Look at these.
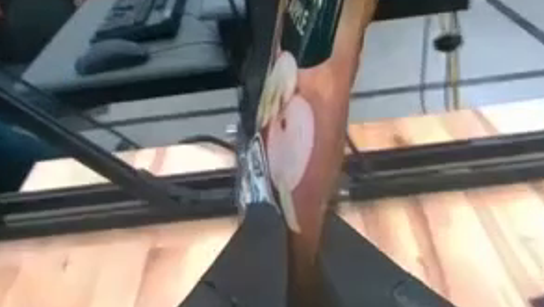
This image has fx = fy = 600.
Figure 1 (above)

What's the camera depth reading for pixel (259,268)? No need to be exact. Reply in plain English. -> 3 inches from the camera.
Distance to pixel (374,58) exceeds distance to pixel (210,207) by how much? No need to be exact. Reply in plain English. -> 99 inches behind.
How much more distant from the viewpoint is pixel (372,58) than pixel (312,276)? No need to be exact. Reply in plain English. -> Something like 123 inches.
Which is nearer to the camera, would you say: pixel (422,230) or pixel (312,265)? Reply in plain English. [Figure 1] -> Pixel (312,265) is the nearer one.
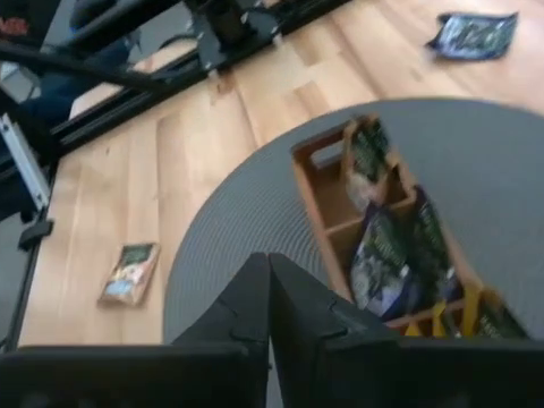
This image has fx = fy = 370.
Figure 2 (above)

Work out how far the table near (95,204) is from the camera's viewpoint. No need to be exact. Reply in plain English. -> About 19 inches from the camera.
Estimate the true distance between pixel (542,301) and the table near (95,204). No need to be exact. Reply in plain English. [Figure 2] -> Around 19 inches.
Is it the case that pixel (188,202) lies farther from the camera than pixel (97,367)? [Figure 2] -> yes
